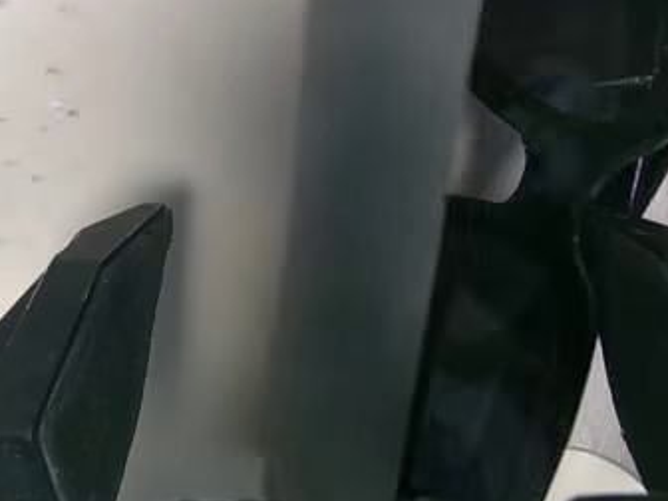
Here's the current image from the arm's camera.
How far into the scene is the spot at (40,66), counting from the camera?
A) 11.8 centimeters B) 18.2 centimeters
A
What's the z-distance of the spot at (416,456) from the camera?
A) 21.2 centimeters B) 7.7 centimeters C) 12.8 centimeters D) 4.6 centimeters
C
Which is the more distant of the spot at (207,257) and the spot at (436,68)?
A) the spot at (436,68) B) the spot at (207,257)
B
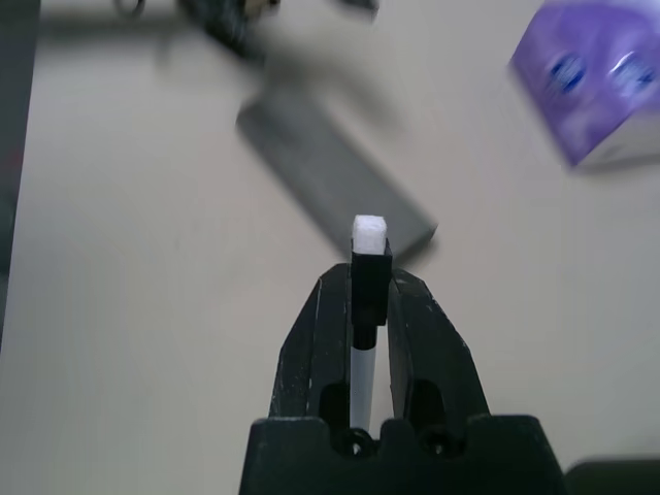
How far into the scene is the spot at (569,169), counting from the camera?
A) 66.3 centimeters B) 30.4 centimeters
B
What's the z-distance of the spot at (425,259) from the camera?
A) 42.2 centimeters B) 26.6 centimeters C) 10.5 centimeters D) 16.7 centimeters
B
Which is the more distant of the spot at (184,98) and the spot at (391,288)?
A) the spot at (184,98) B) the spot at (391,288)
A
